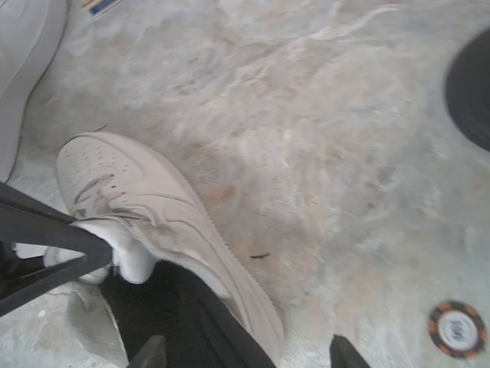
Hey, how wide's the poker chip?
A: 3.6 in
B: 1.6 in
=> B
